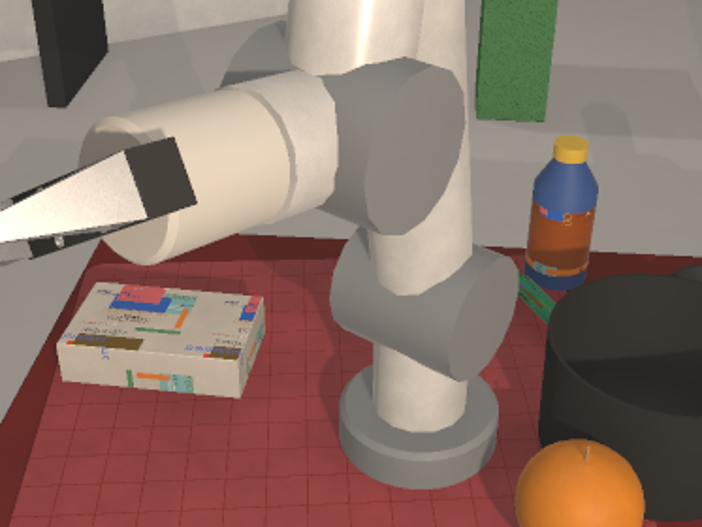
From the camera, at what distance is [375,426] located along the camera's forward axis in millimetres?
756

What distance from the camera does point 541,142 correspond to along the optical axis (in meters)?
2.739

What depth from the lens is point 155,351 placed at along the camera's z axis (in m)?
0.824

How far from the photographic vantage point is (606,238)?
2.340m

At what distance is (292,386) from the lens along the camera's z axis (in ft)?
2.779

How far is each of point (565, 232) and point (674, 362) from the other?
0.153m

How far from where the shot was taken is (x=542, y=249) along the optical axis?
37.21 inches

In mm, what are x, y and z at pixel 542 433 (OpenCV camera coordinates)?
(142, 126, 780)

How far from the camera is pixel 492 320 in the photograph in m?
0.713

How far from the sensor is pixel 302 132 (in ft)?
1.594

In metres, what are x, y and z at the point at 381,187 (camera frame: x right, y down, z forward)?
(0.015, -0.037, 0.511)

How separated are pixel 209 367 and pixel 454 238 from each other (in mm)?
255

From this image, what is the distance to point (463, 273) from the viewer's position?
0.675m

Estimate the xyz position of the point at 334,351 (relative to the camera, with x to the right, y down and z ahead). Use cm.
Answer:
(-1.4, 7.3, 88.6)
